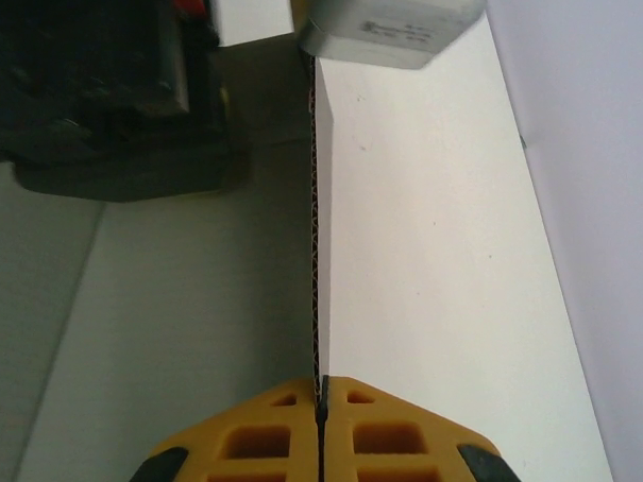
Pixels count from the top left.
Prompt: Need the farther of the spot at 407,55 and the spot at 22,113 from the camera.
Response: The spot at 407,55

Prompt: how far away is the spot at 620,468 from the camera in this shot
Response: 48.5 cm

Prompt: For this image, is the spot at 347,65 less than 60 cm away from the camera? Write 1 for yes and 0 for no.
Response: 1

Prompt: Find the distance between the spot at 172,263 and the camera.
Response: 19.3 cm

